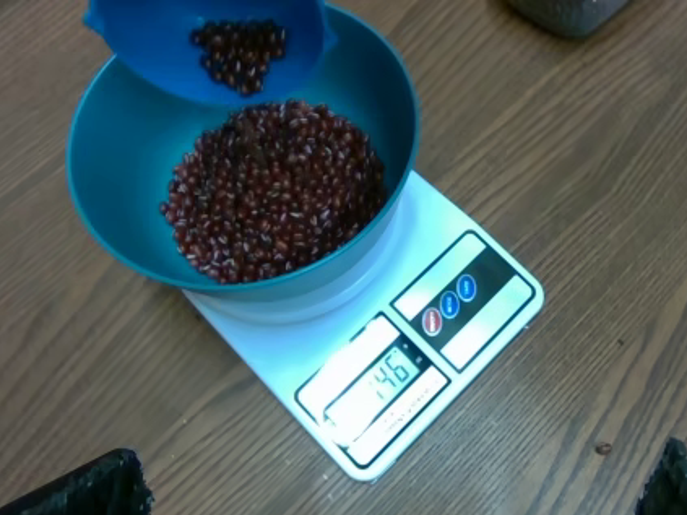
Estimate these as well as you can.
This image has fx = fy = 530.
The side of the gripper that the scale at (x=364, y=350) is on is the left.
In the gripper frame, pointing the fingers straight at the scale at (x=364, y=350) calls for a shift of 2.2 centimetres to the left and 8.4 centimetres down.
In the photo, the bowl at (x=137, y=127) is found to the left of the gripper.
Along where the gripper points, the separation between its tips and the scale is 17.8 centimetres.
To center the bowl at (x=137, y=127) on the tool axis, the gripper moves 14.5 centimetres to the left and 2.8 centimetres up.
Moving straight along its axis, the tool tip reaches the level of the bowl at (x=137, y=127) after 22.4 centimetres.
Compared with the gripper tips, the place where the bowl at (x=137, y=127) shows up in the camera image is higher.
